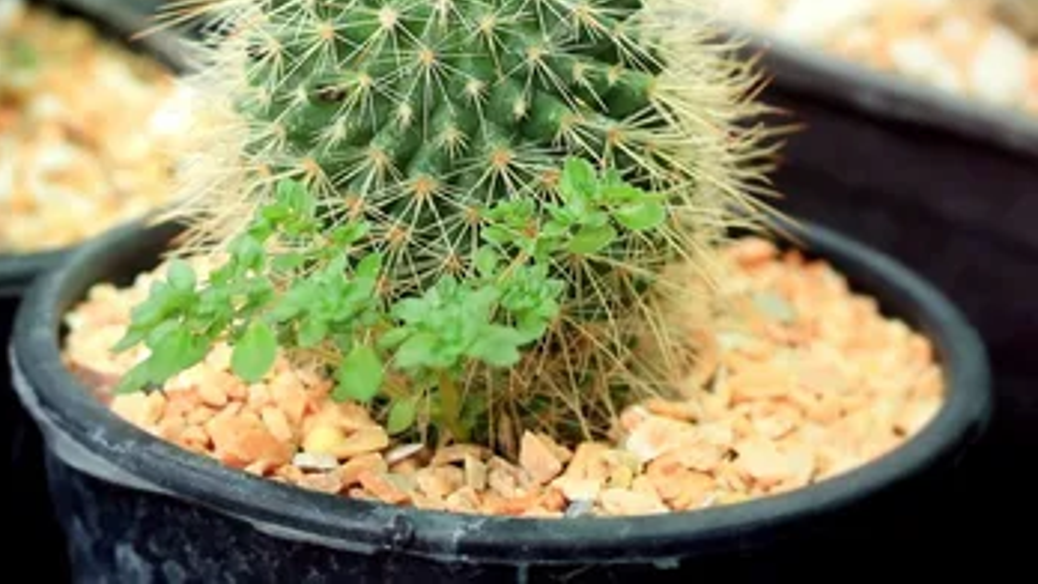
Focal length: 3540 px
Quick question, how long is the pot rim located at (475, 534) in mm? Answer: 82 mm
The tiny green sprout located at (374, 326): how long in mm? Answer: 50 mm
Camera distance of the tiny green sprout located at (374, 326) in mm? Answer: 321 mm
